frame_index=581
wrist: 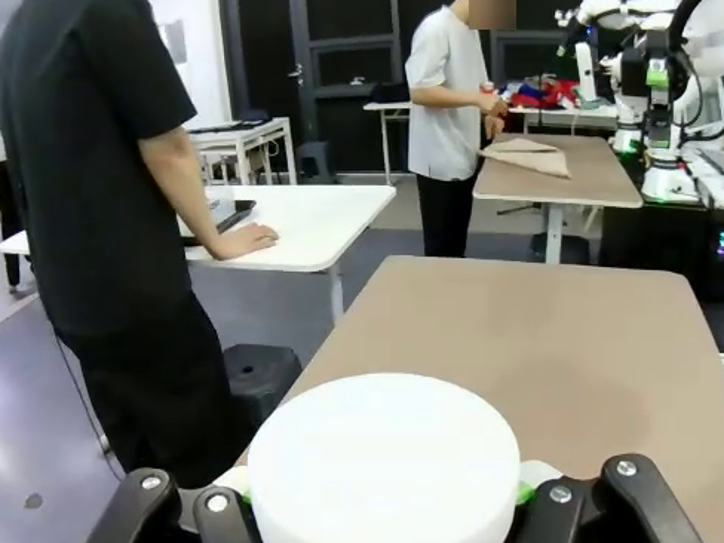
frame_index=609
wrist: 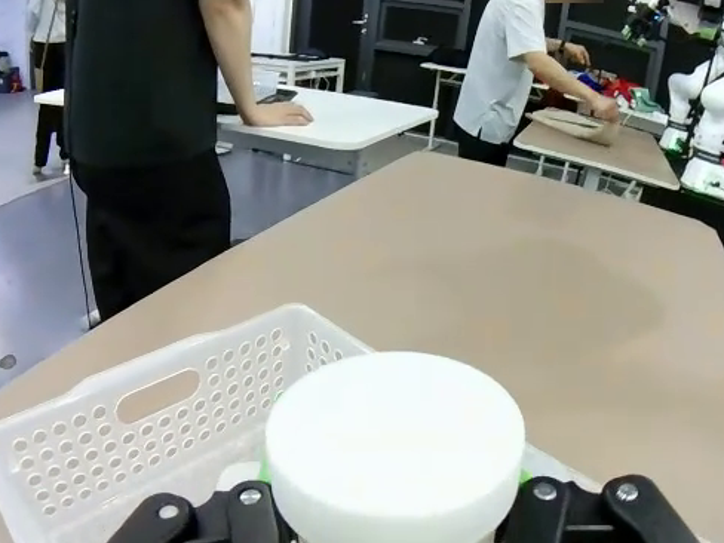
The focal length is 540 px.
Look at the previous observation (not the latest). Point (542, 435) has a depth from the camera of 0.568 m.
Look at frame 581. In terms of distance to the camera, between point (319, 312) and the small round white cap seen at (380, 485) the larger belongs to point (319, 312).
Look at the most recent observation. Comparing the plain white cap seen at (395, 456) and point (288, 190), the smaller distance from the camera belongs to the plain white cap seen at (395, 456).
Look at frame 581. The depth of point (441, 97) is 1.981 m.
